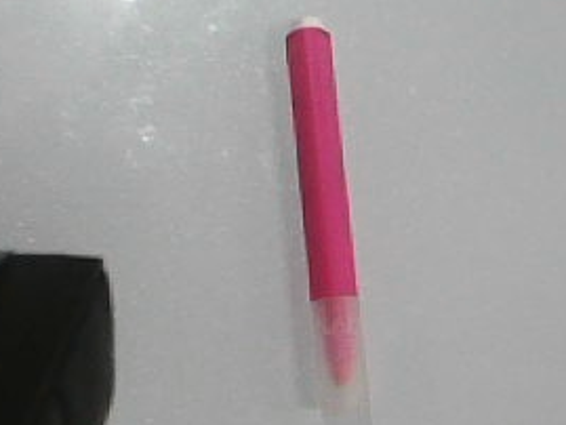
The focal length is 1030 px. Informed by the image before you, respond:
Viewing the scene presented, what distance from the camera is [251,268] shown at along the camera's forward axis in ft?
1.133

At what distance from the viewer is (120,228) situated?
348 millimetres

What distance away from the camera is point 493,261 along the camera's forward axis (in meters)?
0.347

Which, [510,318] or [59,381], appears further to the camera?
[510,318]

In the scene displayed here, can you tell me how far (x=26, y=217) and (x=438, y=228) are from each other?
13.6 cm

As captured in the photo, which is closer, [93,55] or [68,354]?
[68,354]

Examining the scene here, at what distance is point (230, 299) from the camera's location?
13.51 inches

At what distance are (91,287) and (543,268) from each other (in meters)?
0.262

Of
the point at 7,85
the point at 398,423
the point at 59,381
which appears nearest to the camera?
the point at 59,381

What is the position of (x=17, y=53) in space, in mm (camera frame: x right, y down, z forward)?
(-91, -55, 361)

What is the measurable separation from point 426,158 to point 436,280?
0.139ft

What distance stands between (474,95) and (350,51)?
0.047m

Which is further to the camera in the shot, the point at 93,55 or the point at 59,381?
the point at 93,55

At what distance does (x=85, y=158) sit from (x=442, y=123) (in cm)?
12.2

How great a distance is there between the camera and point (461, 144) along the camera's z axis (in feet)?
1.167

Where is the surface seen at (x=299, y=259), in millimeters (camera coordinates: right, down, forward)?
(6, 16, 346)

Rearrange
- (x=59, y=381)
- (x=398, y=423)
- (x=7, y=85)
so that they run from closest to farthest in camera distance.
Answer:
(x=59, y=381)
(x=398, y=423)
(x=7, y=85)

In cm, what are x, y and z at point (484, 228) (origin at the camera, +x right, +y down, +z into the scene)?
(6.9, 0.6, 34.9)

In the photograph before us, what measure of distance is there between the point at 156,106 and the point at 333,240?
78mm

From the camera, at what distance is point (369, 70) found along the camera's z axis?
1.186 ft

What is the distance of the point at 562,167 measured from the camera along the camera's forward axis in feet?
1.162

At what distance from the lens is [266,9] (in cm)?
36.6

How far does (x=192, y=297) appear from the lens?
1.125 feet
